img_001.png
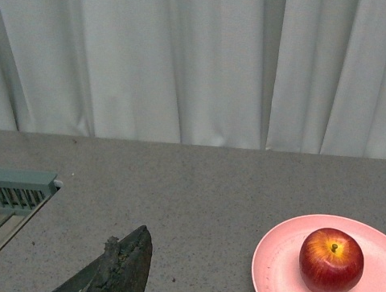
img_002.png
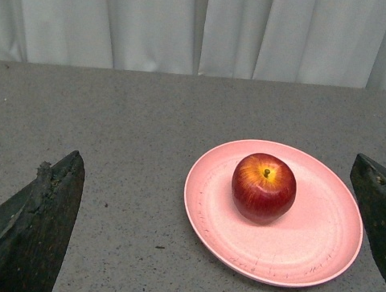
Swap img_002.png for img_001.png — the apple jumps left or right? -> Right
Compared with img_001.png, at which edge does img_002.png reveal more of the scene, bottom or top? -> Bottom
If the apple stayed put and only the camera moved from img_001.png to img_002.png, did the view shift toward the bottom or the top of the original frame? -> The bottom
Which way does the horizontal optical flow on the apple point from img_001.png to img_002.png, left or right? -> Left
